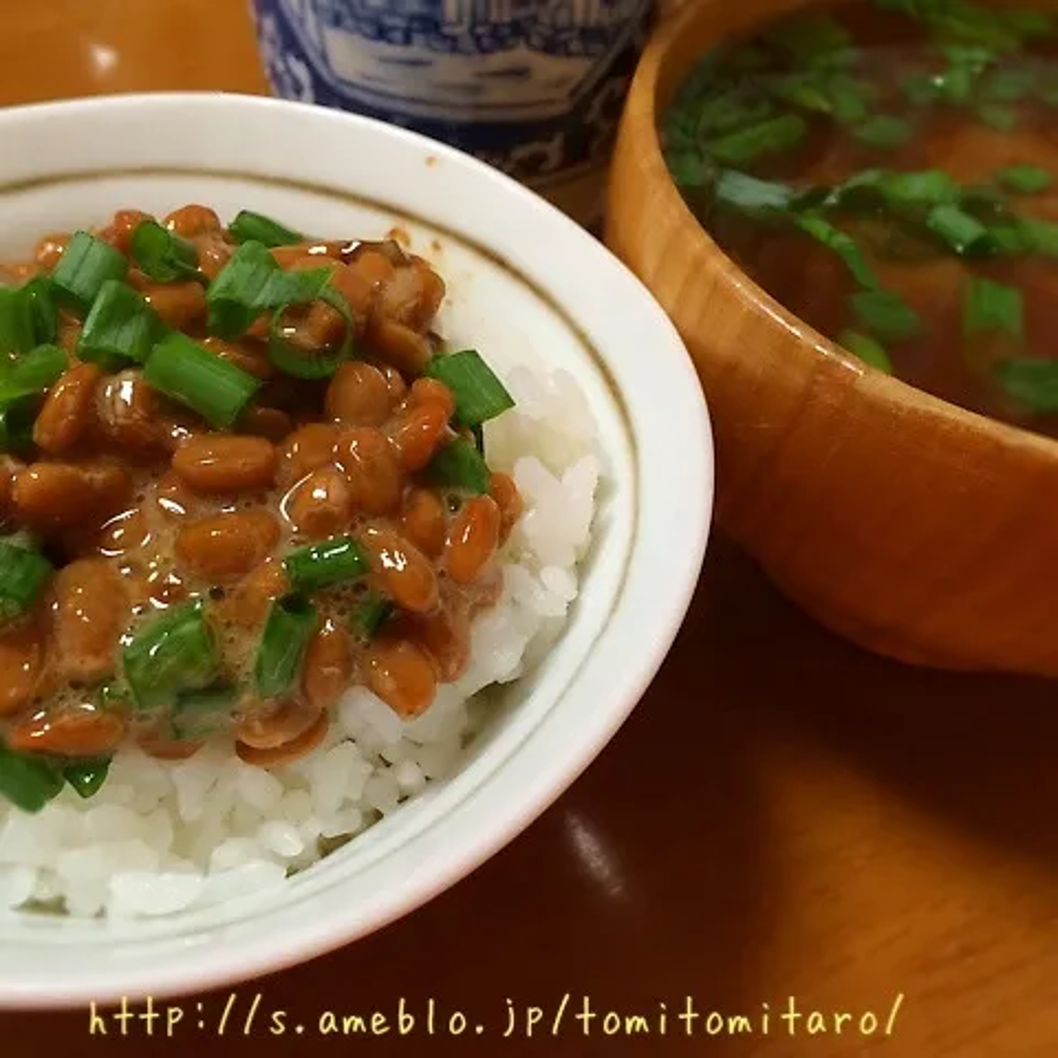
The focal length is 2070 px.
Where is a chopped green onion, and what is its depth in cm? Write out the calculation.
Pixel: (256, 289)
Opposite edges: (208, 305), (331, 267)
Span in pixels = √((331 - 208)² + (305 - 267)²) = 129 px
True span ≈ 1.4 cm
Distance = focal length · true span / span in pixels = 2070 · 1.4 / 129 = 22.5 cm
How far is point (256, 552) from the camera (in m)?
0.212
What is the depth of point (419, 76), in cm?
28.0
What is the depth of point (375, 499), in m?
0.216
